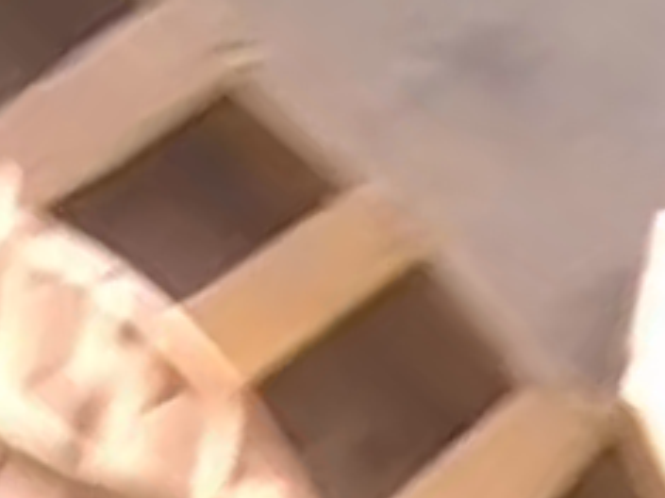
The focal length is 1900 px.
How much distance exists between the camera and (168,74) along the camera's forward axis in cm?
146.3

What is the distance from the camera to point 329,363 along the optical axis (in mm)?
1417

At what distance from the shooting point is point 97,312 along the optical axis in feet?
4.283

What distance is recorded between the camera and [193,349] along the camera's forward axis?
130.9 cm

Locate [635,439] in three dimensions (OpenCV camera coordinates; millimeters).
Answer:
(200, 126, 1251)

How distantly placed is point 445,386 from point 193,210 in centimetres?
23.8

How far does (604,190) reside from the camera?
153.5 centimetres

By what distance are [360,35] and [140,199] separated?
27.0 cm

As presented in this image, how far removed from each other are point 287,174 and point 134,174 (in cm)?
12.2

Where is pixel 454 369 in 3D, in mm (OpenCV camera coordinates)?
(92, 91, 1431)

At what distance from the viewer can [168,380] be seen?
126.7cm

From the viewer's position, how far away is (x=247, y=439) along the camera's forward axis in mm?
1263

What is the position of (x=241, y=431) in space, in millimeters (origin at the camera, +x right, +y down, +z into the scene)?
(-60, 121, 1265)

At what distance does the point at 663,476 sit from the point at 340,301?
0.981 ft

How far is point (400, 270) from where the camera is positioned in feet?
4.661

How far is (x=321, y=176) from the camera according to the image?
1505mm

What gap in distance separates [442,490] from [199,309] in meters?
0.232
